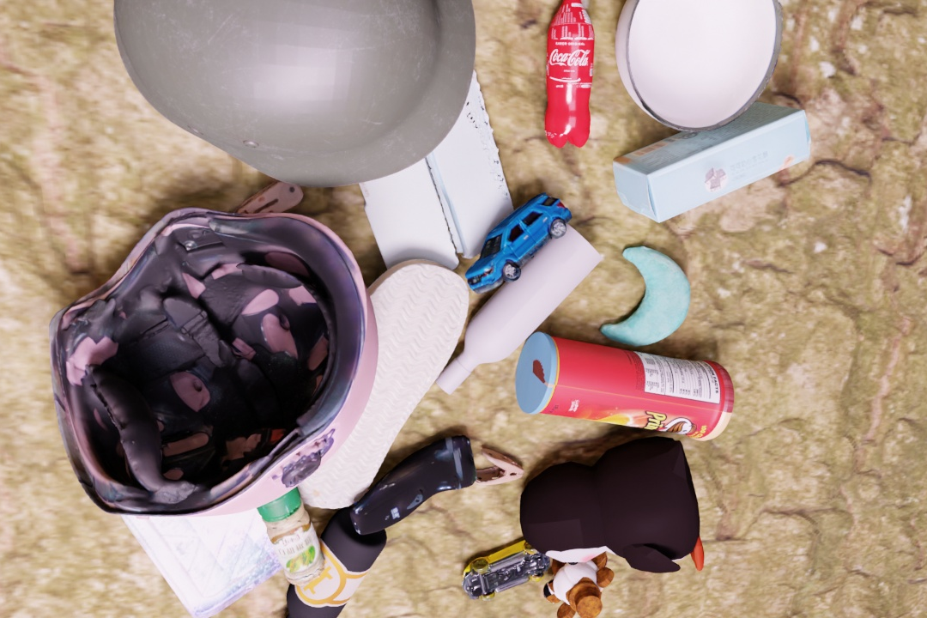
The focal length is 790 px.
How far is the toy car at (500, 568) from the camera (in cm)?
87.9
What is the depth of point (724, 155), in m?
0.730
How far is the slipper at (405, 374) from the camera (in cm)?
73.4
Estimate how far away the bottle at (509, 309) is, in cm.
75.7
